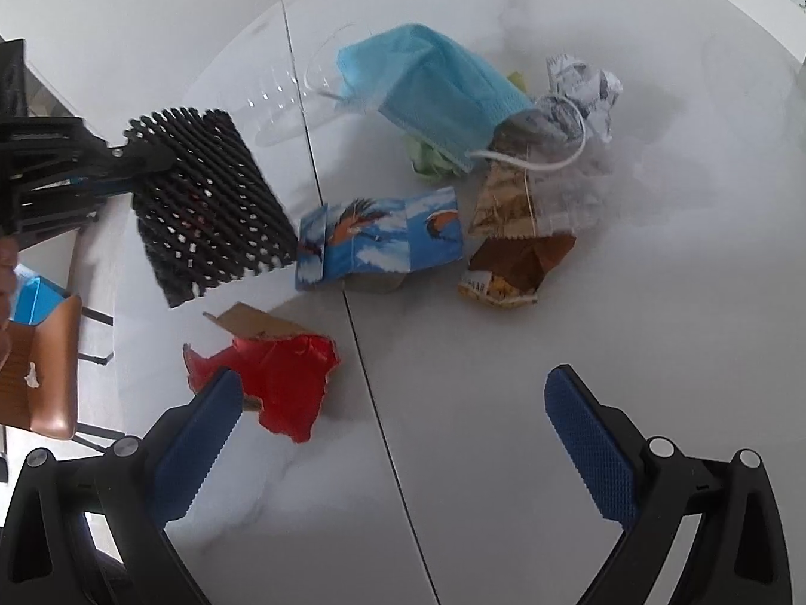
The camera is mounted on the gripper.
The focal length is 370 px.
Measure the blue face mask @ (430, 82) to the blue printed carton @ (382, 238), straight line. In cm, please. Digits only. 10.2
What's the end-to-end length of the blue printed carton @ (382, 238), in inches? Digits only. 3.8
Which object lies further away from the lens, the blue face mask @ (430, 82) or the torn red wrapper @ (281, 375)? blue face mask
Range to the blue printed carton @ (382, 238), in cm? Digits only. 20.7
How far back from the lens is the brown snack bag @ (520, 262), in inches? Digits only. 7.4
